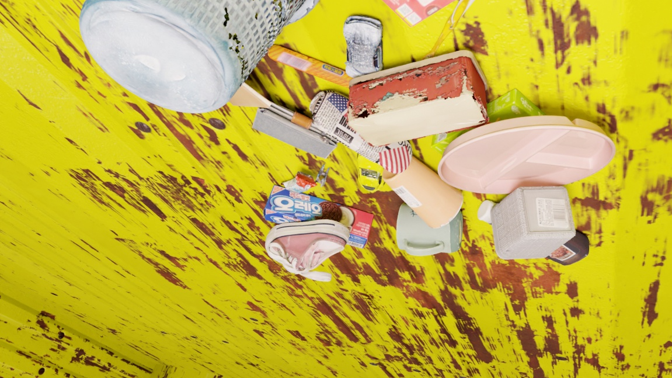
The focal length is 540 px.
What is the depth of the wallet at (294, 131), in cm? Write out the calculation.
Edges: (255, 114), (334, 149)
Actual size ≈ 13.3 cm
Apparent size = √((334 − 255)² + (149 − 114)²) = 86 px
Distance = focal length × actual size ÷ apparent size = 540 × 13.3 ÷ 86 = 83.5 cm
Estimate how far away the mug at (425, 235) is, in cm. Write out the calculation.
Edges: (395, 229), (462, 228)
Actual size ≈ 11.7 cm
Apparent size = √((462 − 395)² + (229 − 228)²) = 67 px
Distance = focal length × actual size ÷ apparent size = 540 × 11.7 ÷ 67 = 94.3 cm
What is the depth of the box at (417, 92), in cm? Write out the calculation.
Edges: (347, 114), (487, 86)
Actual size ≈ 17.9 cm
Apparent size = √((487 − 347)² + (114 − 86)²) = 143 px
Distance = focal length × actual size ÷ apparent size = 540 × 17.9 ÷ 143 = 67.6 cm
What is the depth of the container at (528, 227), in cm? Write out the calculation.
Edges: (490, 223), (573, 223)
Actual size ≈ 12.6 cm
Apparent size = 573 − 490 = 83 px
Distance = focal length × actual size ÷ apparent size = 540 × 12.6 ÷ 83 = 82.0 cm
